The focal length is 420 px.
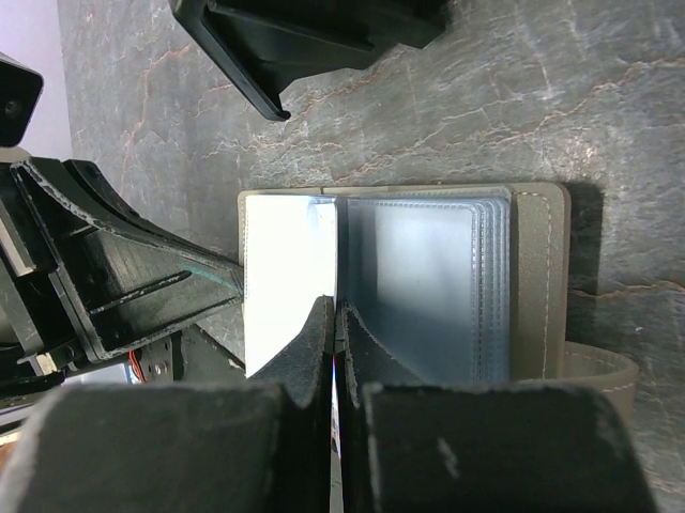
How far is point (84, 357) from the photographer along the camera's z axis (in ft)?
0.667

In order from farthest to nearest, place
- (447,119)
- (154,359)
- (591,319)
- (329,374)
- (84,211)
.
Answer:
(154,359)
(84,211)
(447,119)
(591,319)
(329,374)

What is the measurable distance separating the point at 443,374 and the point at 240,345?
6.39 inches

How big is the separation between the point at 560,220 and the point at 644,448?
0.061 m

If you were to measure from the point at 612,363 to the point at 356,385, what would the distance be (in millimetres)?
73

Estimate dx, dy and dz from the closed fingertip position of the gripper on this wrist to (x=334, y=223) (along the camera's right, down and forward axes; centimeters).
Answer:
(0.0, -3.0, 0.5)

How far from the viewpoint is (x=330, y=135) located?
17.2cm

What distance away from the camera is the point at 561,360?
0.109 m

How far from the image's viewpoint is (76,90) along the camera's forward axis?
46.3 cm

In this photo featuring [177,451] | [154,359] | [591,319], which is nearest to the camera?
[177,451]

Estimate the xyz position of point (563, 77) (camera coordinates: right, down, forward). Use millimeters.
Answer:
(57, -46, 106)

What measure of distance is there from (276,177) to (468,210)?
11.5cm

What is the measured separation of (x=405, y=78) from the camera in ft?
0.463

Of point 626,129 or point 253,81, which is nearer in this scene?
point 626,129

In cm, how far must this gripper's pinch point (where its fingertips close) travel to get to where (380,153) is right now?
5.9

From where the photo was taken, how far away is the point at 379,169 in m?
0.155

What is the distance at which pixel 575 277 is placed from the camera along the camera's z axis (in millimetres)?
110

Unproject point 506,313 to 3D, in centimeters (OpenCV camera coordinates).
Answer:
(4.5, 1.5, 11.3)

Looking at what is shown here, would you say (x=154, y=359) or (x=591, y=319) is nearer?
(x=591, y=319)

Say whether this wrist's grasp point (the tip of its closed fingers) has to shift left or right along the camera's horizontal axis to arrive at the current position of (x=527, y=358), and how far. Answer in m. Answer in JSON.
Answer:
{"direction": "right", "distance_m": 0.052}

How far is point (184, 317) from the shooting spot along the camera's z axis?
0.699 feet

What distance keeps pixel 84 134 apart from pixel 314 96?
401 millimetres

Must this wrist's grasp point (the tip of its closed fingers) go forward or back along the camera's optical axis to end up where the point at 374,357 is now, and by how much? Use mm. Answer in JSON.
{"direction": "back", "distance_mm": 57}

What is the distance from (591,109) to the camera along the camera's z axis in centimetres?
10.2

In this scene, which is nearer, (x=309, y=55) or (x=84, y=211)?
(x=309, y=55)

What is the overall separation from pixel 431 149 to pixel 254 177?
11.0cm

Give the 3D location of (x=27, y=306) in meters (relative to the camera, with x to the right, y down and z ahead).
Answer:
(-0.140, 0.022, 0.186)
